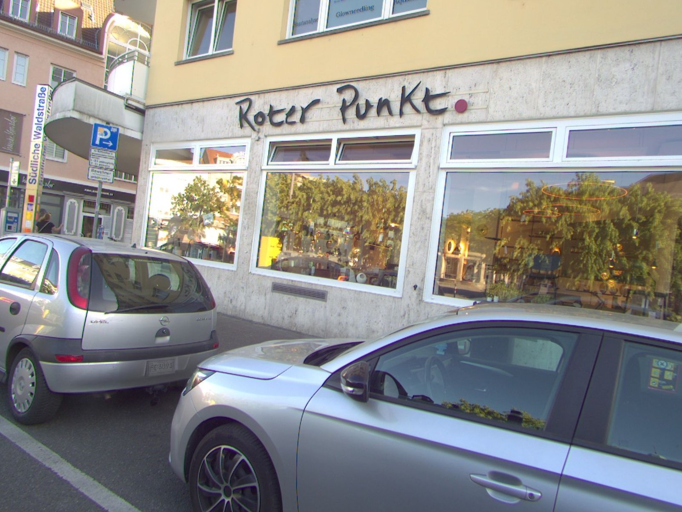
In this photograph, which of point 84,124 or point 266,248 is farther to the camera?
point 84,124

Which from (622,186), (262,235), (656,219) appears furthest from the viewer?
(656,219)

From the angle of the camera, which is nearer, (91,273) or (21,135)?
(91,273)

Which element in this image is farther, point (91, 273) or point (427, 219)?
point (427, 219)

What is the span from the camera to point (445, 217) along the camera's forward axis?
21.7ft

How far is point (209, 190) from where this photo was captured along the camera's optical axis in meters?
11.8

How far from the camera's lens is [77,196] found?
2457cm

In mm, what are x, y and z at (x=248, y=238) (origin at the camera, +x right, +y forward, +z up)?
(-1815, 8348, 324)

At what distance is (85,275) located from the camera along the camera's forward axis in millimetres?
3418

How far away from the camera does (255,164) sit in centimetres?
837

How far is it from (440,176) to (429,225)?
2.37 feet

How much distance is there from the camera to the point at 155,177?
33.8 feet

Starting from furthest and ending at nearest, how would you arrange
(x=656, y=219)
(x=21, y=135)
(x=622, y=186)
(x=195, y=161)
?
(x=21, y=135) > (x=656, y=219) > (x=195, y=161) > (x=622, y=186)

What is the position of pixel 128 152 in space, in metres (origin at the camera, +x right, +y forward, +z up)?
(-5.94, 11.99, 2.79)

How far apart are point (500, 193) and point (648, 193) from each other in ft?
12.5

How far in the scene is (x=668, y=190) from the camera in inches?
327

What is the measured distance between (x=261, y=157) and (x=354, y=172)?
216 cm

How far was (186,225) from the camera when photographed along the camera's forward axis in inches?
403

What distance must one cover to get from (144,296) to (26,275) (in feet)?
3.68

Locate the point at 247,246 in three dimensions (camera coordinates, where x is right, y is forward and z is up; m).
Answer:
(-1.84, 8.37, 0.17)

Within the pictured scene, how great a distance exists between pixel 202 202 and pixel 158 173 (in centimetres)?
175

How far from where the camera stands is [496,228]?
1112cm

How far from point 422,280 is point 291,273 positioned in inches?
109
